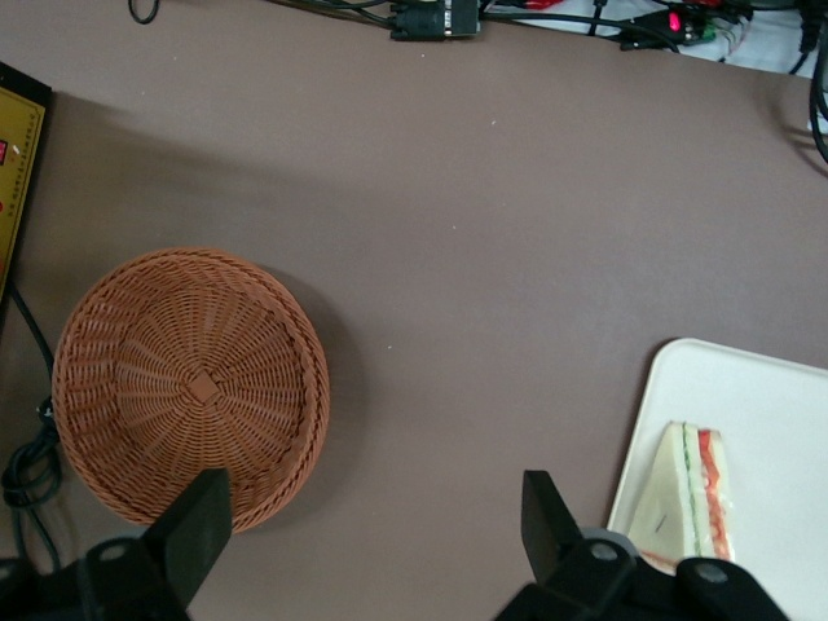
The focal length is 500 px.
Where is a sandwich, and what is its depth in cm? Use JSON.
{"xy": [692, 498], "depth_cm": 44.2}
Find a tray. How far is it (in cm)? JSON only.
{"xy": [775, 414], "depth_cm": 49.2}
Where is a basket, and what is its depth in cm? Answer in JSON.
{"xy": [188, 383], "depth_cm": 53.9}
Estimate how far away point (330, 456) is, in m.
0.539
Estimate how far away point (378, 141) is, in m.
0.525
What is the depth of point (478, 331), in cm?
52.0
